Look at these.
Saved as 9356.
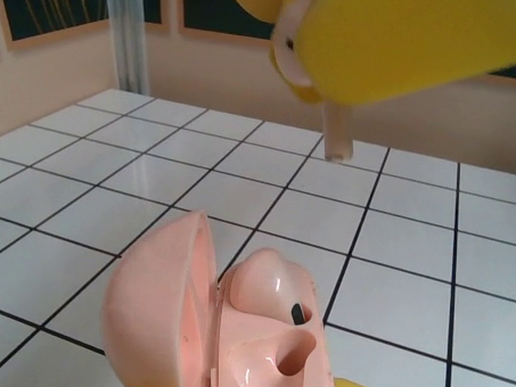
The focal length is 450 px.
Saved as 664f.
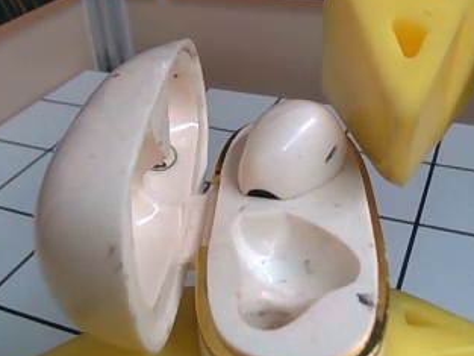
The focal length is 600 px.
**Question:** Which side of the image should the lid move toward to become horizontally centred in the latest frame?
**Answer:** right

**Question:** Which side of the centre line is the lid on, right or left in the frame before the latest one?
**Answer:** left

